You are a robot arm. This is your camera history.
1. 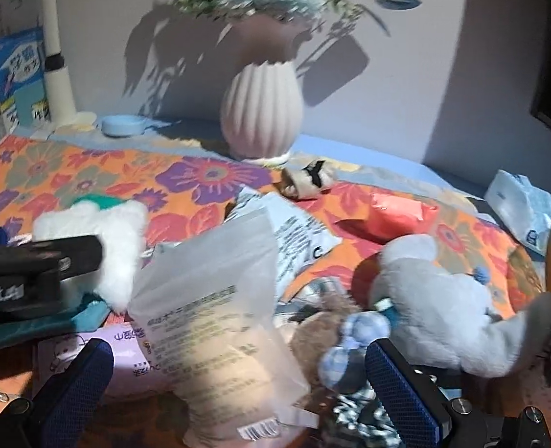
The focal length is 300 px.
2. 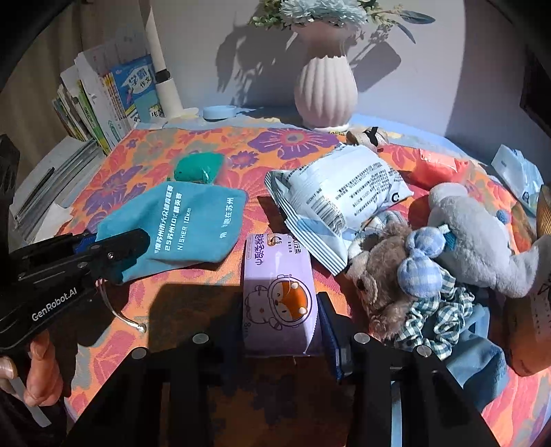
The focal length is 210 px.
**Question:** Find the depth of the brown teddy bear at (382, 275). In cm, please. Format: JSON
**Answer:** {"result_cm": 9.9}

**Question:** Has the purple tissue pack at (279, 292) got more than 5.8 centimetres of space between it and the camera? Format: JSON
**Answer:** {"result": true}

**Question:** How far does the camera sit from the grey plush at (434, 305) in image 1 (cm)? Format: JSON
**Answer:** {"result_cm": 13.0}

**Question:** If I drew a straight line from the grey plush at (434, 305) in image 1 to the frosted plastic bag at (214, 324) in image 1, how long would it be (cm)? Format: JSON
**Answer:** {"result_cm": 10.5}

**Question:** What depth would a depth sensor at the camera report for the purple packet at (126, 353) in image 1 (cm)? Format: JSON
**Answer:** {"result_cm": 12.6}

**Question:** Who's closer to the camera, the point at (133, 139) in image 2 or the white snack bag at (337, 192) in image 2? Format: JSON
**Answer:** {"result": "white snack bag at (337, 192) in image 2"}

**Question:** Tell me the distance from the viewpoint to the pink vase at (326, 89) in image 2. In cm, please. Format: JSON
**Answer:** {"result_cm": 21.3}

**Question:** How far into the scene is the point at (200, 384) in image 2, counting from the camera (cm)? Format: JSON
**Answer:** {"result_cm": 5.4}

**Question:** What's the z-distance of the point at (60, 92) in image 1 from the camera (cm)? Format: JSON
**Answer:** {"result_cm": 38.1}

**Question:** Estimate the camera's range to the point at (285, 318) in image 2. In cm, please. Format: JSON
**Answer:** {"result_cm": 10.1}

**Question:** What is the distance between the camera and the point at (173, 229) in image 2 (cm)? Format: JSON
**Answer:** {"result_cm": 14.3}

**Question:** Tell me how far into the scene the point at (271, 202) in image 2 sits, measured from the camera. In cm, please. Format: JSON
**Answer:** {"result_cm": 18.4}

